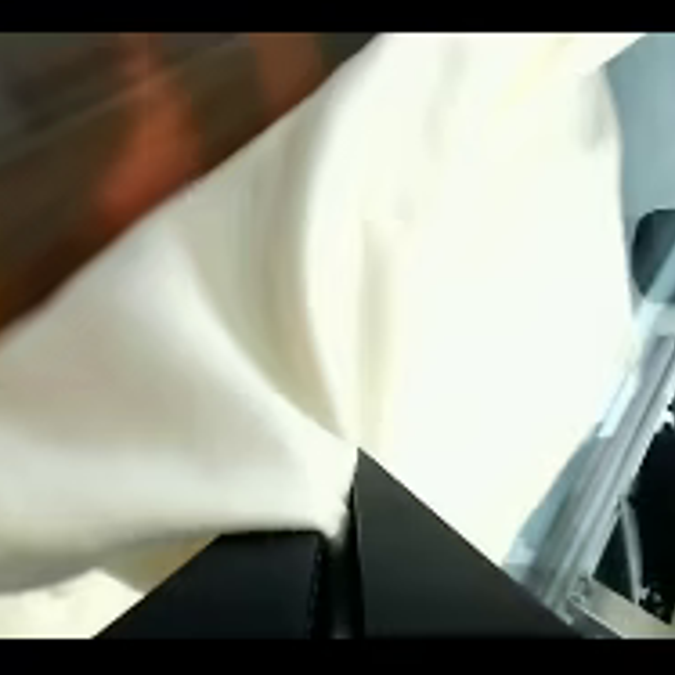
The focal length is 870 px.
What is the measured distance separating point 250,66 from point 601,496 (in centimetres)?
52.4

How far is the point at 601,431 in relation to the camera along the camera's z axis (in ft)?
2.414

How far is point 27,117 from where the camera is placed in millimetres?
261

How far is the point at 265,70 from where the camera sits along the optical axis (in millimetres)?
342

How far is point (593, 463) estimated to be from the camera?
0.729 meters

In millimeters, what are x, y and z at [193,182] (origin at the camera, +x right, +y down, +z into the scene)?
(-52, -56, 316)

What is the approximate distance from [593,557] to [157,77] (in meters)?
0.545

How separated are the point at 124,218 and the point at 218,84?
0.219 feet

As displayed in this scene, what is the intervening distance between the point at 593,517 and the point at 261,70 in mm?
511

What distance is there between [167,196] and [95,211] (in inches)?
1.24

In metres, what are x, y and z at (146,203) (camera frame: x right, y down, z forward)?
(-0.066, -0.046, 0.300)

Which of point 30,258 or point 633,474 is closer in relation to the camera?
point 30,258

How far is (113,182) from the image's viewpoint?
0.945 feet

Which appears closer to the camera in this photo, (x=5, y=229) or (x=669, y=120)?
(x=5, y=229)

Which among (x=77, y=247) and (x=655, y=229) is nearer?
(x=77, y=247)

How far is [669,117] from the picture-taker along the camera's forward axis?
817mm

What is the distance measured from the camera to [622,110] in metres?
0.703

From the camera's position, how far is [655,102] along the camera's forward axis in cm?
77.2

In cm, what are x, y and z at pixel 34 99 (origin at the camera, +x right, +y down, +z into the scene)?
(-9.1, -7.2, 26.2)

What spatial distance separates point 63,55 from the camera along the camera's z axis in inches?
10.58

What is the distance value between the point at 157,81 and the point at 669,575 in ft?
2.225
